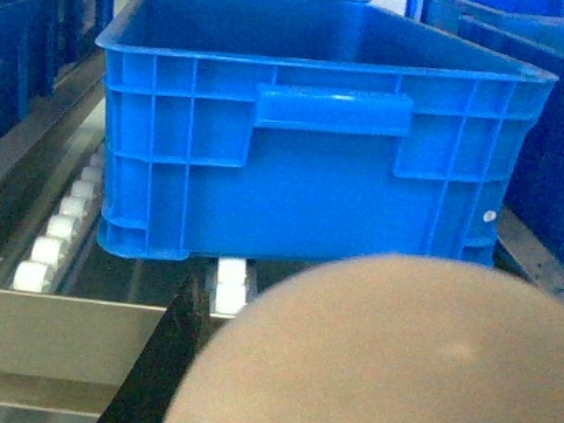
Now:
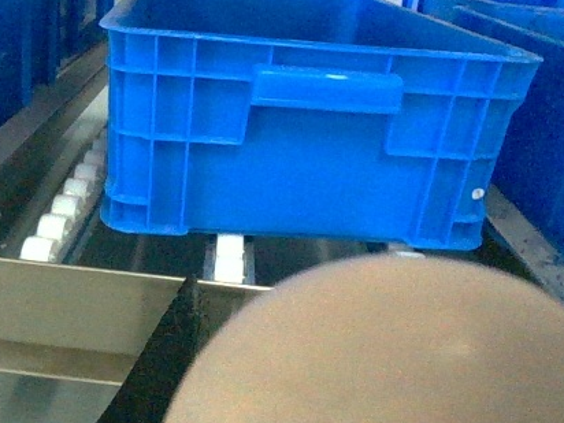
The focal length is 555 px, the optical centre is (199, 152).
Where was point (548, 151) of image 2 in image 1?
[560, 170]
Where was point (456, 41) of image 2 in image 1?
[467, 59]
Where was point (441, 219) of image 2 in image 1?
[451, 243]
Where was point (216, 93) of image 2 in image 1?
[218, 114]
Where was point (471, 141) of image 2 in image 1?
[483, 163]
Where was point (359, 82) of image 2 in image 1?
[366, 103]
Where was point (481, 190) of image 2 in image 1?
[492, 213]
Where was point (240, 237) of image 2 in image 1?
[242, 261]
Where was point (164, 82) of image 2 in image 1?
[163, 102]
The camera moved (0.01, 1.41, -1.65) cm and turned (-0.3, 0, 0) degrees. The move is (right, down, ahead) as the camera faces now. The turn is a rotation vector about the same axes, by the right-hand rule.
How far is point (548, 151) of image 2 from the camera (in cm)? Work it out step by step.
Same point in image 1: (560, 170)
Lens distortion: small
Corrected for the turn = (560, 170) rotated by (0.3, 0, 0) degrees = (560, 167)
Parallax in y = 167 - 151 = 16 px
Pixels from centre = 167 - 152 = 15 px
Depth = (focal length * move down - pixels from centre * move ahead) / parallax = (555 * 1.41 - 15 * (-1.65)) / 16 = (782.55 - (-24.75)) / 16 = 807.3 / 16 = 50.5 cm
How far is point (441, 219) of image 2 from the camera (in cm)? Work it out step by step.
Same point in image 1: (451, 243)
Lens distortion: small
Corrected for the turn = (451, 243) rotated by (0.3, 0, 0) degrees = (451, 240)
Parallax in y = 240 - 219 = 21 px
Pixels from centre = 240 - 152 = 88 px
Depth = (focal length * move down - pixels from centre * move ahead) / parallax = (555 * 1.41 - 88 * (-1.65)) / 21 = (782.55 - (-145.2)) / 21 = 927.75 / 21 = 44.2 cm
